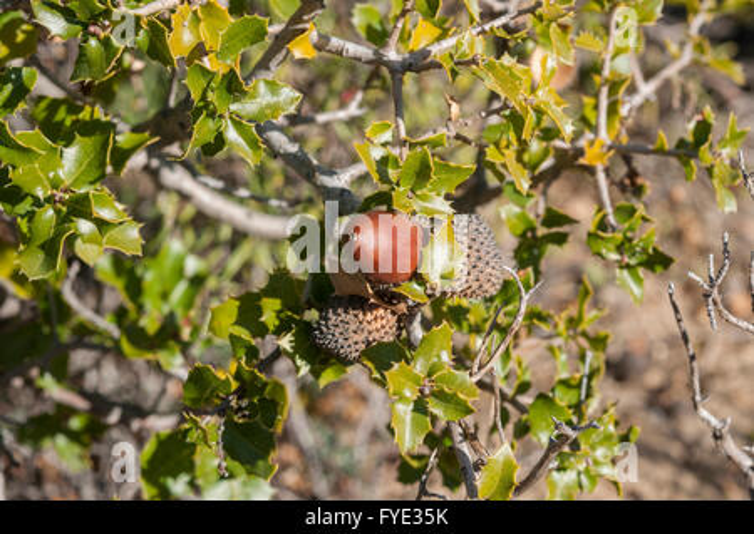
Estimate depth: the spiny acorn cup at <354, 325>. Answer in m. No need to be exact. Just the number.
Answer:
0.26
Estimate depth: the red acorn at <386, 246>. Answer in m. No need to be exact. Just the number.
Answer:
0.25
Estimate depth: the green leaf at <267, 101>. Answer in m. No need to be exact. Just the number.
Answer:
0.25
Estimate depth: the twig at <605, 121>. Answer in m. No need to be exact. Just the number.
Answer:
0.32
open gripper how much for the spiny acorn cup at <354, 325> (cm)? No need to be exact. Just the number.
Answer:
2
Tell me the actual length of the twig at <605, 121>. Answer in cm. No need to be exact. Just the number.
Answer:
6
